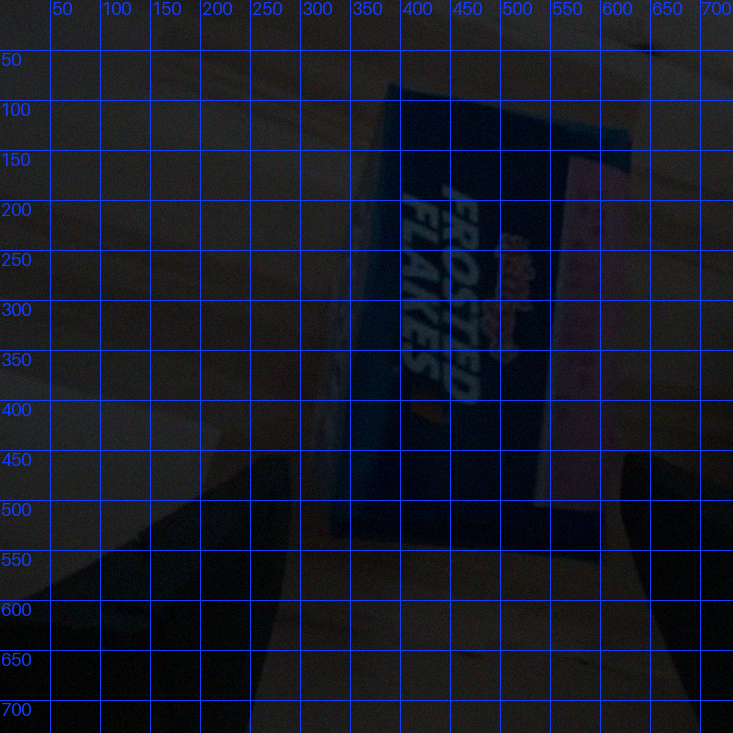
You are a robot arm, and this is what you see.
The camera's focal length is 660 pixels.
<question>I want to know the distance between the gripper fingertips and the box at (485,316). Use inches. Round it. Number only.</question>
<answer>1</answer>
